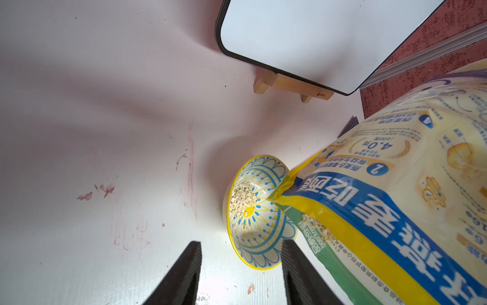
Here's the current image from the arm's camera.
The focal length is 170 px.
Query: How would the gripper need to translate, in its own coordinates, for its tips to touch the wooden stand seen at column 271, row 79? (Unit: metres) Positive means right and down and forward.
Result: (0.045, -0.061, 0.216)
Query: From the fingertips, how far forward (along the gripper axis) is the breakfast bowl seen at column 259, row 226? (Unit: metres)
Result: 0.105
Query: How far across, left or right, is the breakfast bowl from the jaws? (Unit: metres) Count right as positive.
Result: 0.024
